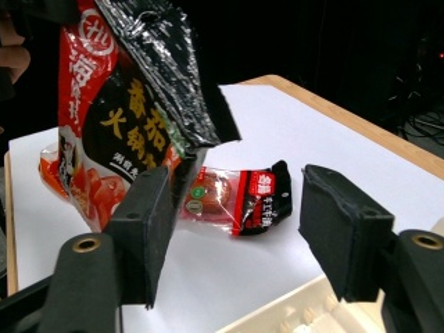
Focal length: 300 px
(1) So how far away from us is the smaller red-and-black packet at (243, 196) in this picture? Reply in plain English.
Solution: Roughly 0.371 metres.
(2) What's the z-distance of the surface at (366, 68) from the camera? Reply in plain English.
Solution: About 1.468 metres from the camera.
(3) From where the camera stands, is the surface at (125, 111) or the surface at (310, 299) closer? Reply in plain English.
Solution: the surface at (125, 111)
